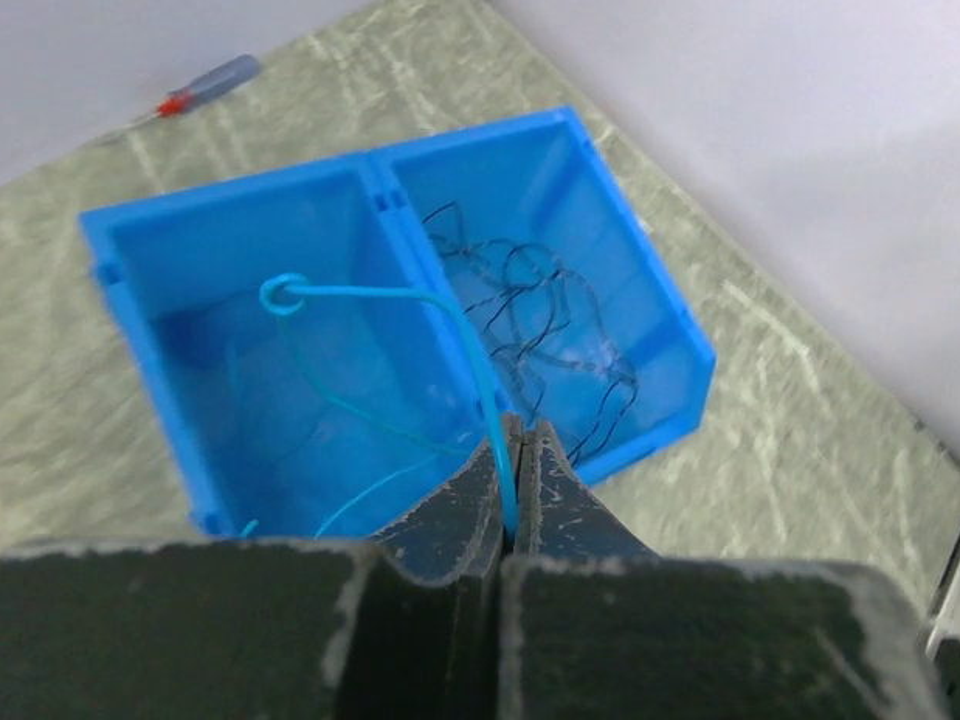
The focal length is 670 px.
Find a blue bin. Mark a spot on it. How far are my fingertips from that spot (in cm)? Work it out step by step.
Where the fingertips would meet: at (527, 430), depth ≈ 14.9 cm
Blue bin: at (521, 230), depth ≈ 54.2 cm
Forward = object depth − fingertip depth = 54.2 − 14.9 = 39.3 cm
Right of the fingertips ≈ -2.1 cm
Down from the fingertips ≈ -11.5 cm
Distance = √(forward² + right² + down²) = √(39.3² + (-2.1)² + (-11.5)²) = 41.0 cm
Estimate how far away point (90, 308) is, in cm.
41.8
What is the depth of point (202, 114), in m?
0.490
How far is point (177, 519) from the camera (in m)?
0.394
